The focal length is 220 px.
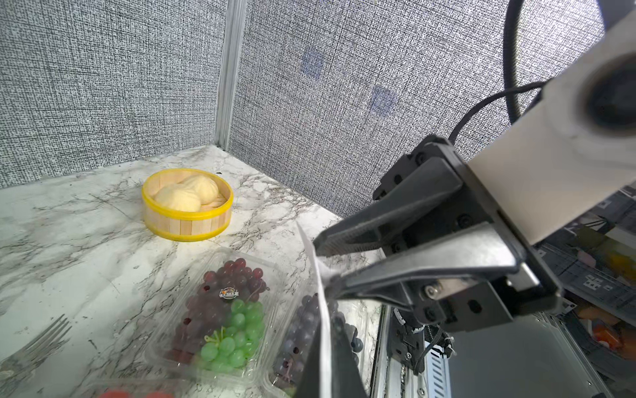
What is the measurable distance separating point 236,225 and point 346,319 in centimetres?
30.4

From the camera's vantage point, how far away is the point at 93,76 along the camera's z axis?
1.439ft

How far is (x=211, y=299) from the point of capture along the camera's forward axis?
0.294 metres

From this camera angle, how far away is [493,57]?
0.510m

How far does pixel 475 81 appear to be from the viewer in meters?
0.537

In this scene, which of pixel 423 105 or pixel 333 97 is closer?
pixel 423 105

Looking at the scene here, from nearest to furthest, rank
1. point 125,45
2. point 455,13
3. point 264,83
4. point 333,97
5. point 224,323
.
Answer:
point 224,323 < point 125,45 < point 455,13 < point 333,97 < point 264,83

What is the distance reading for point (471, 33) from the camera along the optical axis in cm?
50.8

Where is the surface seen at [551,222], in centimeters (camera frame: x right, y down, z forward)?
(9.8, 0.8, 9.6)

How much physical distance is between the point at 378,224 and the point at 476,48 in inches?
24.36

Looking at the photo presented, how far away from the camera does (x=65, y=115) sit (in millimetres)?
424

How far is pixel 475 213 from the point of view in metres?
0.102

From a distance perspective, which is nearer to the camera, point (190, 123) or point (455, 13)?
point (455, 13)

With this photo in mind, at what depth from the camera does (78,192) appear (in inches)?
16.57

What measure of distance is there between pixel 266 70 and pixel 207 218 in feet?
1.610

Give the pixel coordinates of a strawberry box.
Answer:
(131, 393)

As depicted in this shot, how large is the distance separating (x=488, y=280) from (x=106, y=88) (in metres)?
0.695

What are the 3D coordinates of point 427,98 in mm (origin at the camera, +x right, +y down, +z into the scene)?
(268, -257, 585)
